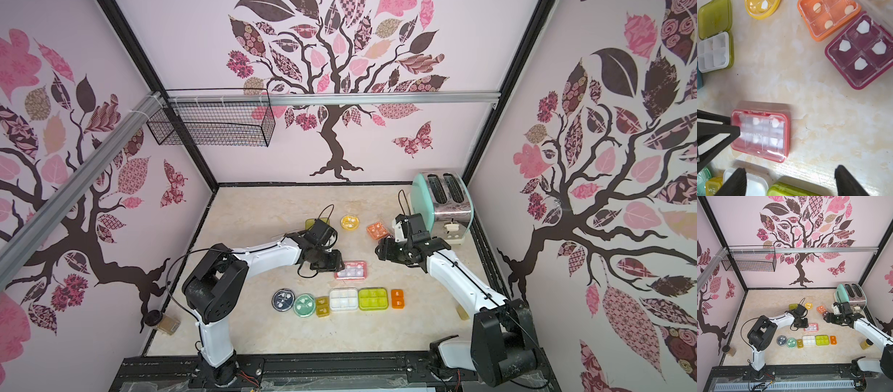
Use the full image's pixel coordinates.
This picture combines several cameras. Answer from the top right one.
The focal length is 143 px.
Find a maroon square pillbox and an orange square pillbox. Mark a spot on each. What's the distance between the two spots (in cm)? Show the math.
Maroon square pillbox: pixel (865, 51), depth ≈ 17.7 cm
Orange square pillbox: pixel (829, 6), depth ≈ 19.9 cm
Offset across the image ≈ 7.5 cm
Depth offset = 19.9 - 17.7 = 2.2 cm
Total distance = √(offset across the image² + depth offset²) = √(7.5² + 2.2²) = 7.8 cm
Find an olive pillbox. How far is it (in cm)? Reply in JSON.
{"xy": [715, 37], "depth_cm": 29.7}
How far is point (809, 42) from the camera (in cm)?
22.2
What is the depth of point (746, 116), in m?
0.251
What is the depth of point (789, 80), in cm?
23.4
